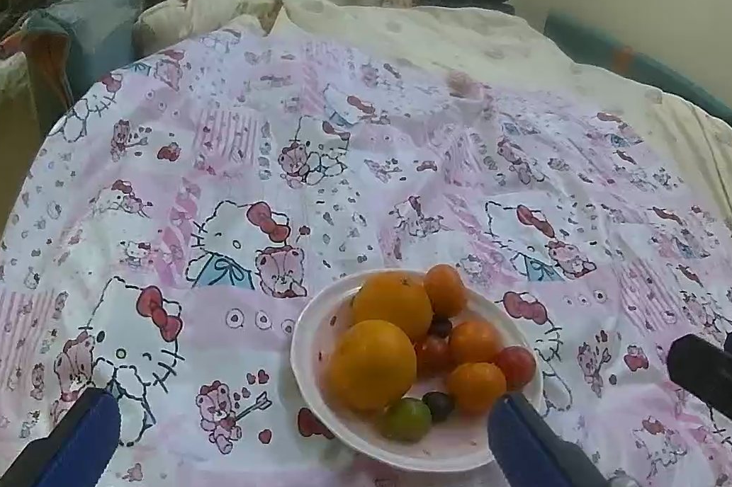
Query: How wide does the green fruit @ (407,422) measure?
[1] 2.9 inches
[2] 1.4 inches
Result: 2
